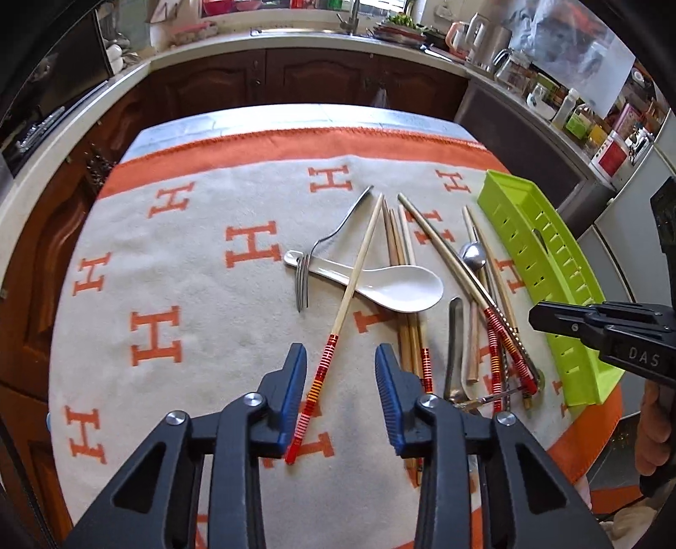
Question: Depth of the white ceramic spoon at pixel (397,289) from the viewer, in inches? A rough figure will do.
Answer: about 8 inches

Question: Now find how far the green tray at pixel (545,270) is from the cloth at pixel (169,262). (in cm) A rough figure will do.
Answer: about 36 centimetres

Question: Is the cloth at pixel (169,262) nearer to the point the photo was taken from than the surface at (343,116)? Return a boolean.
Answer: true

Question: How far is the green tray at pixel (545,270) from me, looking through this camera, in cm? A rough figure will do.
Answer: about 20 centimetres

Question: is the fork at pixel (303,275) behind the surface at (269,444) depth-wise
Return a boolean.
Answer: true

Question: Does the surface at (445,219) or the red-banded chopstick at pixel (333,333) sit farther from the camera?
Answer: the surface at (445,219)

